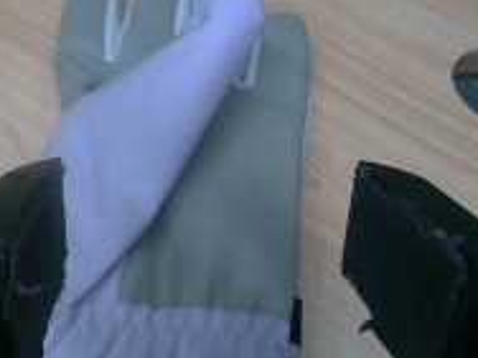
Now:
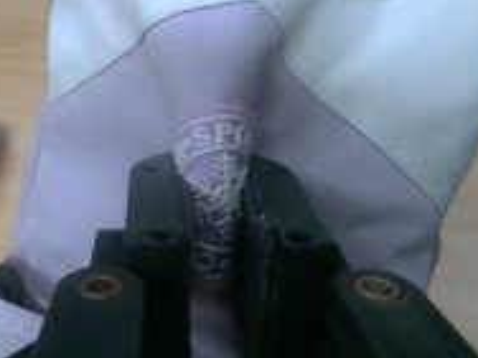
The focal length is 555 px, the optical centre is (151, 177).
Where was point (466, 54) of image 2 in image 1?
out of view
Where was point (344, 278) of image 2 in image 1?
on the gripper
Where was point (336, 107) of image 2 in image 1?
out of view
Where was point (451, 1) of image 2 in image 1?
out of view
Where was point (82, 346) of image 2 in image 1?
on the gripper
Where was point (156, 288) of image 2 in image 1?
on the gripper
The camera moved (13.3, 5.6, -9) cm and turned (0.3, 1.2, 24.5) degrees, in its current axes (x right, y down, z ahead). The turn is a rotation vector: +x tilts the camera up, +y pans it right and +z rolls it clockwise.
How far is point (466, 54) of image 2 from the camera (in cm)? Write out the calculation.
Match in image 1: out of view, so can't triangulate
Estimated depth: about 11.0 cm
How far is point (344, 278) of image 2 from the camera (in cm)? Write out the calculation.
Match in image 1: it moves with the camera, so can't triangulate
Estimated depth: about 7.3 cm
